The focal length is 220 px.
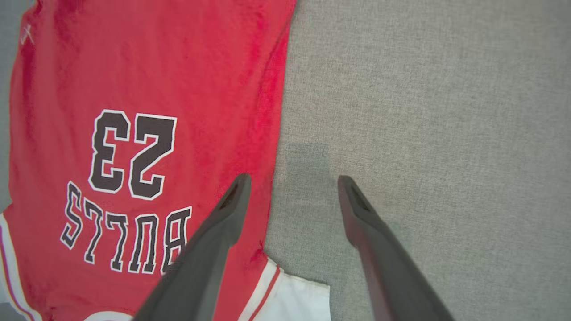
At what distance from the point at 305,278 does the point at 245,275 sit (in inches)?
2.09

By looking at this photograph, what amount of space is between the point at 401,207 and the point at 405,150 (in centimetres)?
4.9

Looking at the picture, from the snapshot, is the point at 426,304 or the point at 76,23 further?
the point at 76,23

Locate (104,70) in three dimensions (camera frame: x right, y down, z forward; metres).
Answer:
(-0.172, -0.086, 0.200)

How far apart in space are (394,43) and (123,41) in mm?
248

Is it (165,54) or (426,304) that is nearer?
(426,304)

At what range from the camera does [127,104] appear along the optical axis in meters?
0.198

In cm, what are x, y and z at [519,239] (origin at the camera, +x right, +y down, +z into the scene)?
(20.2, 6.8, 17.8)

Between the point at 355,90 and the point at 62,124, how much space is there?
0.281m

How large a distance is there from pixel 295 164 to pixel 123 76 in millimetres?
180

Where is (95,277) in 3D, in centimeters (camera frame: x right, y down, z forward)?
(-18.3, 11.3, 20.2)

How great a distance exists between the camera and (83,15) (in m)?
0.203

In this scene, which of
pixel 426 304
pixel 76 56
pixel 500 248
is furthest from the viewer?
pixel 76 56

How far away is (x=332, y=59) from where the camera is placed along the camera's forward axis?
7.41 inches

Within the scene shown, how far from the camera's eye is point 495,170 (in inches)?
7.02

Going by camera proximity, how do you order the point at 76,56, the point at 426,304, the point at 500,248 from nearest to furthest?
the point at 426,304, the point at 500,248, the point at 76,56

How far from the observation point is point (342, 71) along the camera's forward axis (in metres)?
0.187

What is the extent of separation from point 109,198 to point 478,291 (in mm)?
343

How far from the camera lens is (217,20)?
0.191 metres

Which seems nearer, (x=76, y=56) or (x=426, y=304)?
(x=426, y=304)

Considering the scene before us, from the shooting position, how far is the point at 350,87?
18.6 centimetres

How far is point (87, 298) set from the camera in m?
0.208

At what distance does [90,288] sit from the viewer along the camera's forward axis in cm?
20.5
